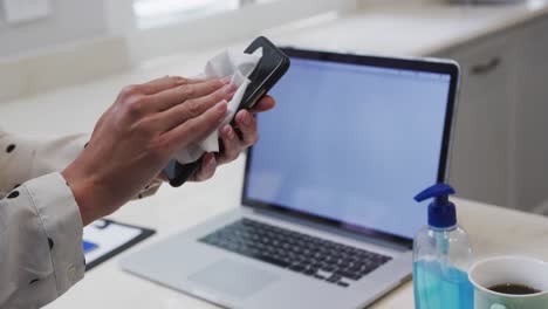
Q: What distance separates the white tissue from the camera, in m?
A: 1.25 m
